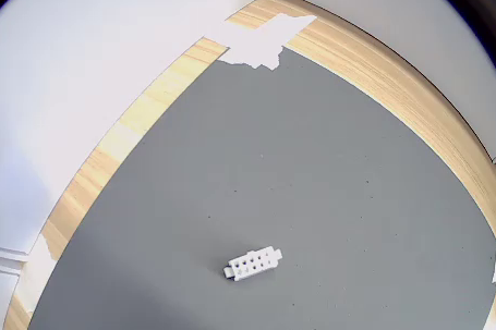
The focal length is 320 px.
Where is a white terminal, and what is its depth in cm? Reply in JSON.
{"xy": [257, 261], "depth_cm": 15.7}
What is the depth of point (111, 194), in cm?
19.0
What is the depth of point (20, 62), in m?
0.087
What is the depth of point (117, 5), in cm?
12.0
